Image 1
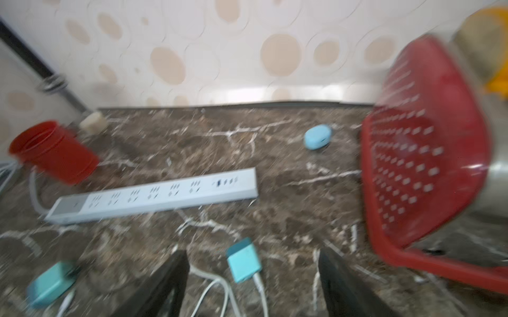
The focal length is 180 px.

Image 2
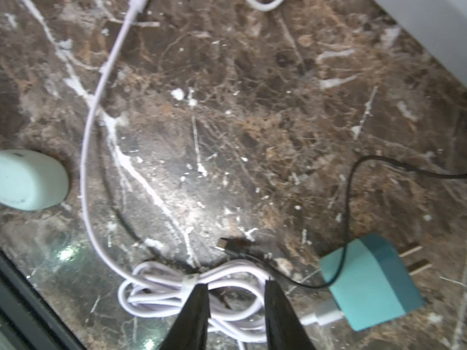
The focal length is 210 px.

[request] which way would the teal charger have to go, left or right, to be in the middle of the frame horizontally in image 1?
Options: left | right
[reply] right
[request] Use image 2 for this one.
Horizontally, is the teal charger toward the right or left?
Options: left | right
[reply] right
